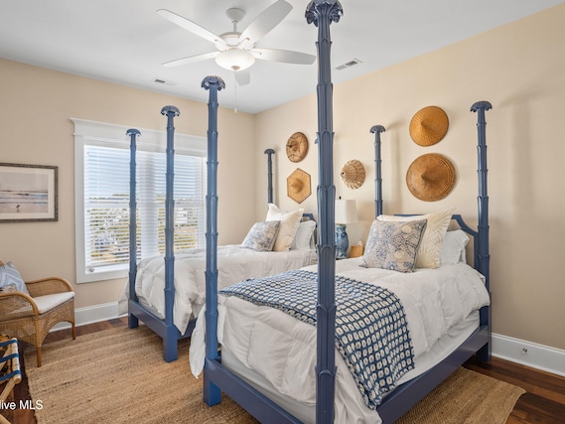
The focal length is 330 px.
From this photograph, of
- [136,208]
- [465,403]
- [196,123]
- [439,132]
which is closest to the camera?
[465,403]

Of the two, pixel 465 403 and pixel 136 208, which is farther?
pixel 136 208

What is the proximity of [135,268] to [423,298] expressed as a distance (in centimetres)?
284

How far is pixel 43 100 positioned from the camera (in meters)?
3.32

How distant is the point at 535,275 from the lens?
2.61 meters

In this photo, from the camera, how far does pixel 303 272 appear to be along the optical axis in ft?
8.08

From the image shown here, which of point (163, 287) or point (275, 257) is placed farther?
point (275, 257)

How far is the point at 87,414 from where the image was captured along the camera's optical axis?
1983 mm

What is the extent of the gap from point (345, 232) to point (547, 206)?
1.72 meters

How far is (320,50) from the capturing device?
135 cm

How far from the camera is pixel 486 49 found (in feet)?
9.33

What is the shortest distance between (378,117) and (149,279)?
293 centimetres

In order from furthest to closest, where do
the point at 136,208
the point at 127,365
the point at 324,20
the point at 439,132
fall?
1. the point at 136,208
2. the point at 439,132
3. the point at 127,365
4. the point at 324,20

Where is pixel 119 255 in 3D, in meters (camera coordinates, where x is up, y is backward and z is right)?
(-0.53, -3.88, -1.98)

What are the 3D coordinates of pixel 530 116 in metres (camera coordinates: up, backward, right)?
(0.75, -2.62, 1.94)

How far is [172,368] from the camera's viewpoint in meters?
2.57

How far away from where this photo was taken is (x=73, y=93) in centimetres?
350

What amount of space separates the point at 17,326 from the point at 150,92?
290 centimetres

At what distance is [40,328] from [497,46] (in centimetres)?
448

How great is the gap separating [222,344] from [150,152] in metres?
2.96

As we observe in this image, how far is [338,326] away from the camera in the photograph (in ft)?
4.93

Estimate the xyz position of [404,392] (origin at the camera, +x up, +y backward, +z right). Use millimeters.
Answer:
(-933, -1703, 629)
